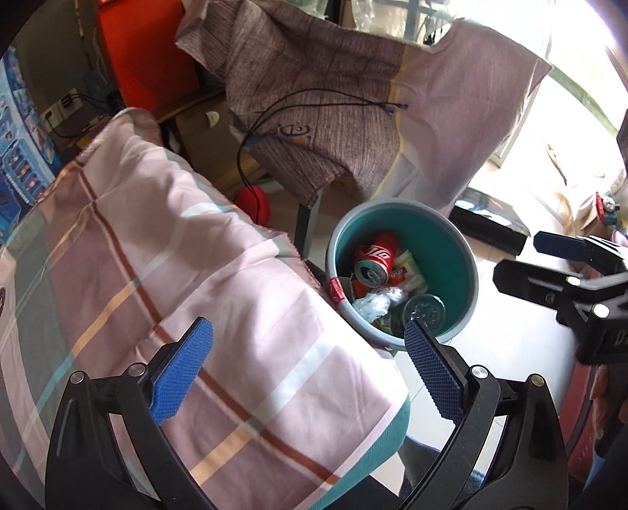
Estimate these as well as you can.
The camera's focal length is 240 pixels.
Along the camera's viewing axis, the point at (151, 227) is 9.8 in out.
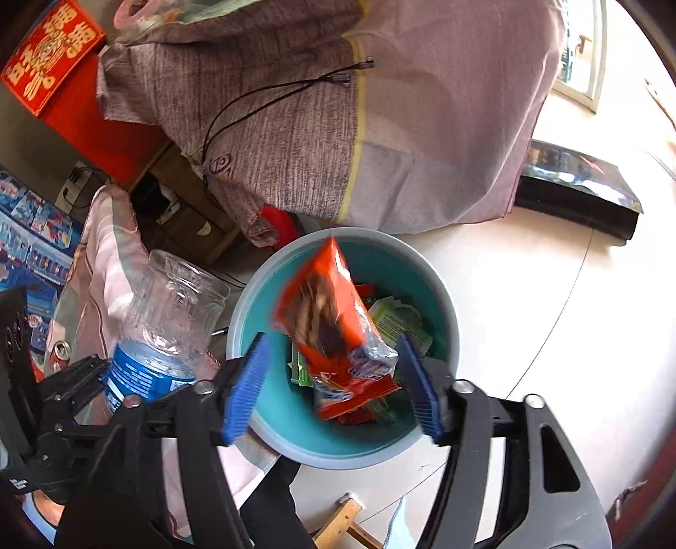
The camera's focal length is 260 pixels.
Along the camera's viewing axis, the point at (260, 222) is 13.6 in out.
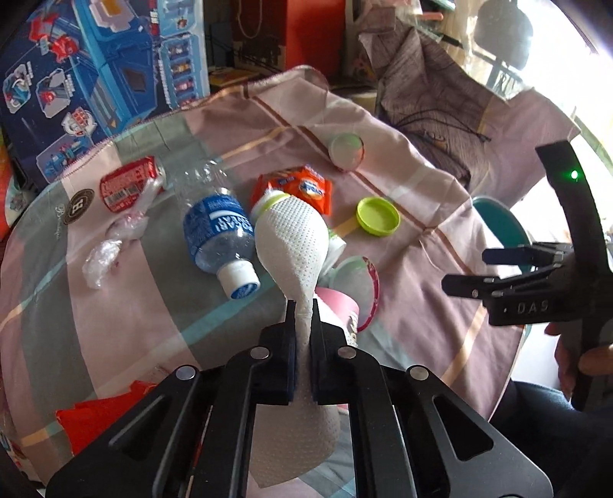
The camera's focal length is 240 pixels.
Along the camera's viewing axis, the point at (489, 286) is 4.6 in out.
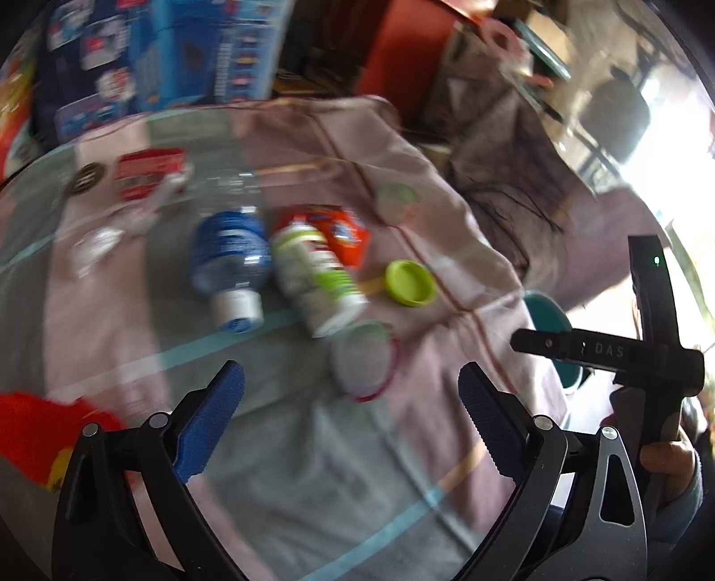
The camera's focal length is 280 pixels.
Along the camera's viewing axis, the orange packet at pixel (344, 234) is 10.6 in out.
